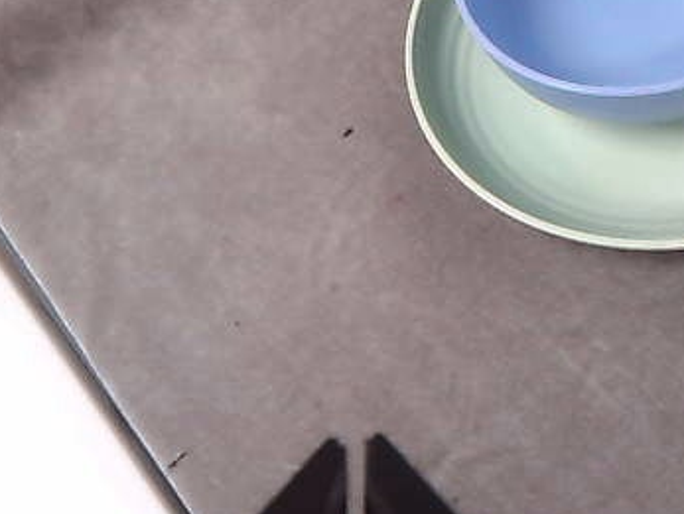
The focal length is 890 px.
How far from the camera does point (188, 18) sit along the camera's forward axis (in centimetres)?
46.2

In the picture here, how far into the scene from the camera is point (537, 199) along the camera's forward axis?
13.59 inches

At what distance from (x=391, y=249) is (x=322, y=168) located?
0.055 metres

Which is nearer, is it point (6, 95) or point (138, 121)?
point (138, 121)

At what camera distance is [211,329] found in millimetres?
381

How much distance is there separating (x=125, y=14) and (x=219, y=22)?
6.1cm

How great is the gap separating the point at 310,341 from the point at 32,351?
0.441ft

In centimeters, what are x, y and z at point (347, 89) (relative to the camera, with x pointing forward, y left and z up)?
(41.0, -0.3, 7.8)

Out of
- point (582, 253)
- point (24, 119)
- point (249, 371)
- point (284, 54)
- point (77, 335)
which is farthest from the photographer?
point (24, 119)

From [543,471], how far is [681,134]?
0.139m

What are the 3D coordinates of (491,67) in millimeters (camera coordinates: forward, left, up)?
(382, -65, 82)

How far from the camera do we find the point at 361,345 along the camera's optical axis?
355 mm

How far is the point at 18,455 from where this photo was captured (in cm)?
38.5

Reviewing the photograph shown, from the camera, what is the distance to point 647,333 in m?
0.319

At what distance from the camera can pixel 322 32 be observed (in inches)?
16.86

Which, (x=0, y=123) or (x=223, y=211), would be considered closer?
(x=223, y=211)

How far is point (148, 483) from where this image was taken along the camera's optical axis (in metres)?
0.359

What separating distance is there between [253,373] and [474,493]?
0.103m

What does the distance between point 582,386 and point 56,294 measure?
0.793 feet

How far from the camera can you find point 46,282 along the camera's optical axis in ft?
1.381

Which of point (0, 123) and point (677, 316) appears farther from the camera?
point (0, 123)

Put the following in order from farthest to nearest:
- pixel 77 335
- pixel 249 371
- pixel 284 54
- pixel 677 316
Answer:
pixel 284 54 > pixel 77 335 > pixel 249 371 > pixel 677 316

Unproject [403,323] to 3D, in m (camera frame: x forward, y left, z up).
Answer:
(0.353, -0.024, -0.027)
